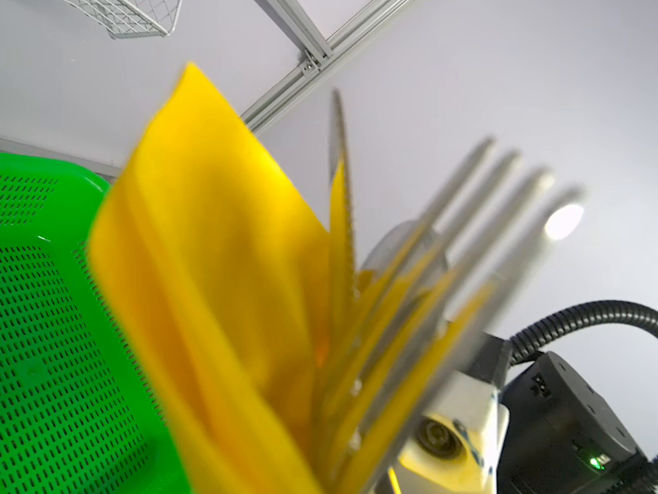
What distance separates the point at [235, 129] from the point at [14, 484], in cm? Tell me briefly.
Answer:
The 3D distance between the point at [235, 129] and the point at [14, 484] comes to 44 centimeters.
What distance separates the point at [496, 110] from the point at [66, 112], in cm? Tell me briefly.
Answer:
The 3D distance between the point at [496, 110] and the point at [66, 112] comes to 67 centimeters.
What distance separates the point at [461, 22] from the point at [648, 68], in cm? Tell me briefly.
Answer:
The 3D distance between the point at [461, 22] and the point at [648, 68] comes to 30 centimeters.
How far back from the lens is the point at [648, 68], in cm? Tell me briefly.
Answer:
Looking through the camera, the point at [648, 68] is about 65 centimeters away.
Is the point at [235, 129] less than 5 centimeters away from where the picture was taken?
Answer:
no
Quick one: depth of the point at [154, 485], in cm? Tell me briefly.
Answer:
From the viewpoint of this photo, the point at [154, 485] is 44 centimeters away.
